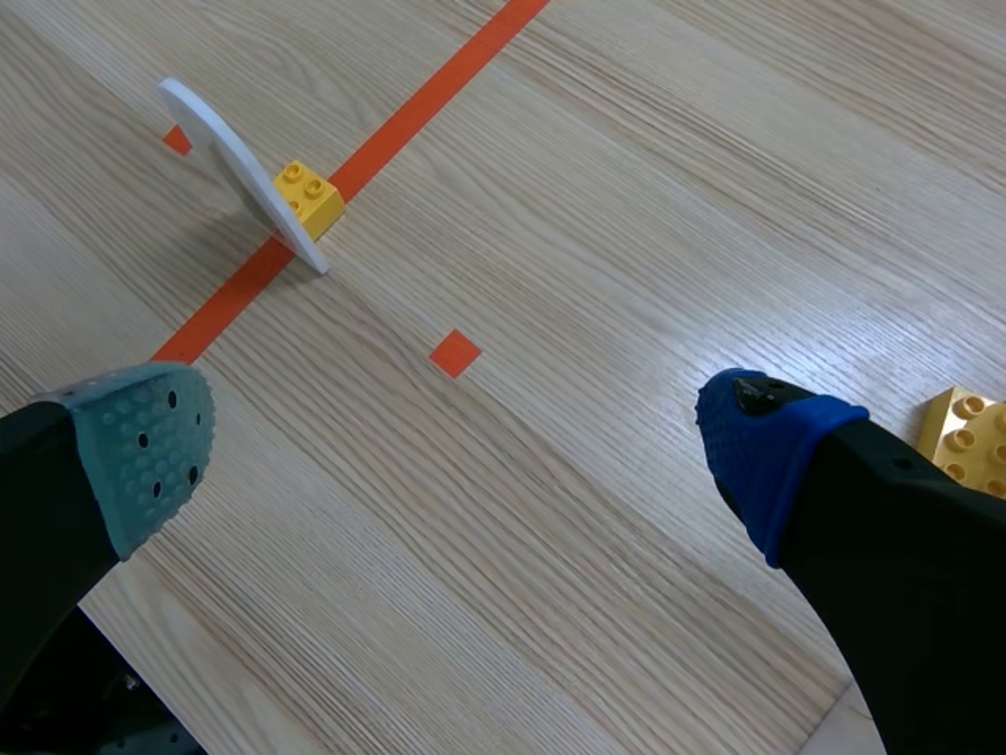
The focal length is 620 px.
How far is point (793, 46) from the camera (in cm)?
35.2
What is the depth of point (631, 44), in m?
0.359
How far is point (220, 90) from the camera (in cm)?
36.9
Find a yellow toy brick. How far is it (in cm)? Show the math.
Position in the image: (316, 200)
Opposite edges: (282, 172), (332, 222)
Size in the image = sqrt((332 - 282)^2 + (222 - 172)^2) = 71 px
Actual size ≈ 3.5 cm
Distance from the camera = focal length * actual size / size in the image = 620 * 3.5 / 71 = 30.6 cm
